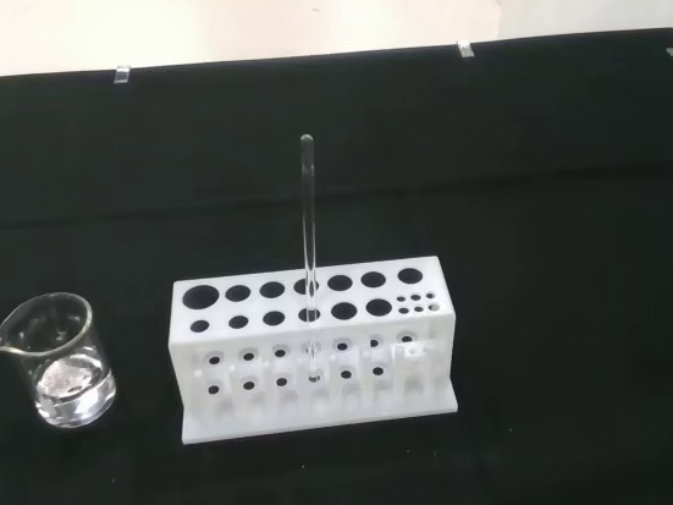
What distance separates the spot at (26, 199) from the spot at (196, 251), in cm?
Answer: Estimated: 22.4 cm.
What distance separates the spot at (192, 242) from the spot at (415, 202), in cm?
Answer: Estimated: 25.2 cm.
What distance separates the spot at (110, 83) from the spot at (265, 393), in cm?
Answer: Estimated: 61.3 cm.
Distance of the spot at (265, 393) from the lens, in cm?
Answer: Maybe 62.2 cm.
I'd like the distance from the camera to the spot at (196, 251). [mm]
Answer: The depth is 792 mm.
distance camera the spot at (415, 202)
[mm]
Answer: It's 845 mm away.
